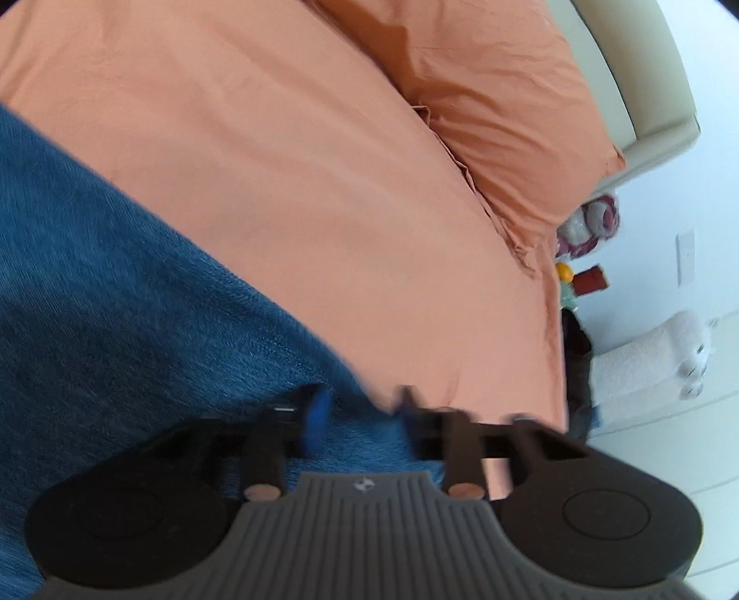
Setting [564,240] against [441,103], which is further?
[564,240]

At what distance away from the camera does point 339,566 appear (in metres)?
0.038

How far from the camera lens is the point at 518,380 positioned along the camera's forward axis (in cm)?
40.0

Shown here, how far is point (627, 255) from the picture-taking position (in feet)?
3.218

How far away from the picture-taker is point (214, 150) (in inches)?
6.78

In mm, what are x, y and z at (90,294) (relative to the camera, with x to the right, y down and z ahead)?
(-92, -2, 86)

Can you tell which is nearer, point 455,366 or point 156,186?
point 156,186

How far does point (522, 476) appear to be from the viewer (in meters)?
0.061

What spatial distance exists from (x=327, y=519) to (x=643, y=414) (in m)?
1.529

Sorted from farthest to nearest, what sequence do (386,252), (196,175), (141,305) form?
(386,252), (196,175), (141,305)

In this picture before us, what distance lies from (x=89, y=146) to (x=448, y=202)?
0.370 m

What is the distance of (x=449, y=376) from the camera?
0.280 metres

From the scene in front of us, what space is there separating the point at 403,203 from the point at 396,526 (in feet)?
0.958

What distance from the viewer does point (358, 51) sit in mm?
377

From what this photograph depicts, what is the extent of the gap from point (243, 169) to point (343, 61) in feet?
0.816

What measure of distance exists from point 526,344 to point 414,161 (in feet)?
0.995

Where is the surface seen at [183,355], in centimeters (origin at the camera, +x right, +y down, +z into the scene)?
(-6.4, 1.9, 10.6)

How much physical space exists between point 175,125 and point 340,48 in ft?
0.938

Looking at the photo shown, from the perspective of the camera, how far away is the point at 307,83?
0.853ft

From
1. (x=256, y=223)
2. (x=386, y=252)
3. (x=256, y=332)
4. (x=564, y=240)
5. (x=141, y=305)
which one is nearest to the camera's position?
(x=141, y=305)

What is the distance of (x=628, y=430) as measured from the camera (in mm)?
1106

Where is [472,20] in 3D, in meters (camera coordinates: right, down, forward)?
(0.146, -0.393, 0.347)

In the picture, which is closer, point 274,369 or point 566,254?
point 274,369
